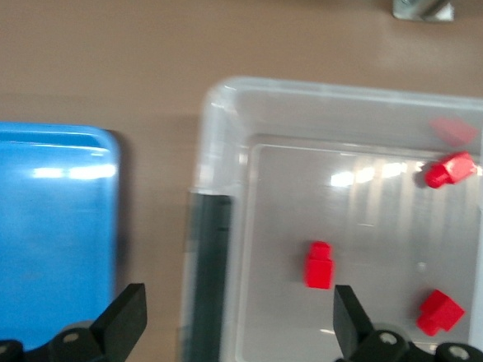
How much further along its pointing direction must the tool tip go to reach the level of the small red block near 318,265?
23 centimeters.

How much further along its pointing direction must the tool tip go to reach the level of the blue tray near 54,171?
28 centimeters.

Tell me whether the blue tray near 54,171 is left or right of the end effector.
The answer is left.

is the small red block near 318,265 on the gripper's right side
Yes.

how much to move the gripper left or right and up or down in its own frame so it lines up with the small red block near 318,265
Go 8 centimeters to the right and 6 centimeters down.

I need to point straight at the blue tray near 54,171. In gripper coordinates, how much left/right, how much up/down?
The sideways and vertical offset from the gripper's axis to the blue tray near 54,171 is 27 centimeters to the left and 5 centimeters up.

